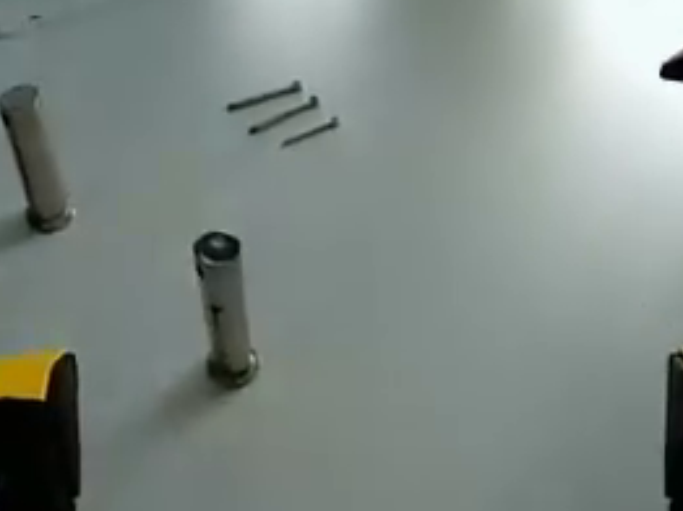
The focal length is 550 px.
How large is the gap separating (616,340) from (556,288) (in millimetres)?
37

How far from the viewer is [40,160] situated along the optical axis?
20.7 centimetres

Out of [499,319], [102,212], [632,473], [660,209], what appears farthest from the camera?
[660,209]

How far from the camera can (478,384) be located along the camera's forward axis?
0.651 ft

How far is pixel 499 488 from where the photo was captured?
170 millimetres

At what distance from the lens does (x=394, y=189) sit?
274 mm

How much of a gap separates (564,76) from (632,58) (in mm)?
105

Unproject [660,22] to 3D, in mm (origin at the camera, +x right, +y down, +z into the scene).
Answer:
(372, -250, 518)

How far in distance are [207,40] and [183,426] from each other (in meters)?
0.298

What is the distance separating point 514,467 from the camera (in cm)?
17.5

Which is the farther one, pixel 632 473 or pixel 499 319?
pixel 499 319

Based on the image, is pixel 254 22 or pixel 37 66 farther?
pixel 254 22

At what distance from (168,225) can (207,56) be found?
172 millimetres

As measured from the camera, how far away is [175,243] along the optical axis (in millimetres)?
236

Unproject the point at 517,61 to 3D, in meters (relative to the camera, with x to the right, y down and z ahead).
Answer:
(0.137, -0.146, 0.392)

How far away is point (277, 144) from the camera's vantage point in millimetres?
293

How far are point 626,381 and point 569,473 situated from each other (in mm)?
50

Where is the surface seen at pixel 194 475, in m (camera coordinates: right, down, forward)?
(-0.047, 0.074, 0.166)

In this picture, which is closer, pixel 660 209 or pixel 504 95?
pixel 660 209

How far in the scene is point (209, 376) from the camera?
19.3 cm

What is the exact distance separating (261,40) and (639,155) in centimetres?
27.9

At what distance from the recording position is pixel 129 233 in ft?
0.777

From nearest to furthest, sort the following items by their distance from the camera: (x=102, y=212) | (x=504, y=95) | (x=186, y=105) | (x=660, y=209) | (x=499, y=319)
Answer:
(x=499, y=319) → (x=102, y=212) → (x=660, y=209) → (x=186, y=105) → (x=504, y=95)
